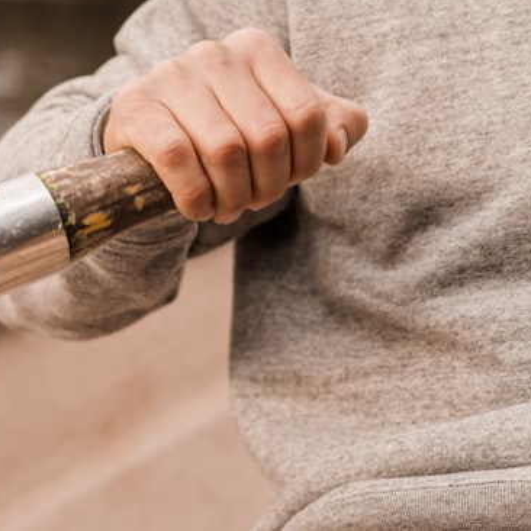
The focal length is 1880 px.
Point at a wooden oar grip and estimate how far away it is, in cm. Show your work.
Pixel: (105, 198)
Edges: (57, 209), (164, 186)
Apparent size = √((164 − 57)² + (209 − 186)²) = 109 px
Real size ≈ 5.8 cm
Distance = focal length × real size ÷ apparent size = 1880 × 5.8 ÷ 109 = 100.0 cm
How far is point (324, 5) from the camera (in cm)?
116.1
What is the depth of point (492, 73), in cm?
112.3
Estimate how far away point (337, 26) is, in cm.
115.7
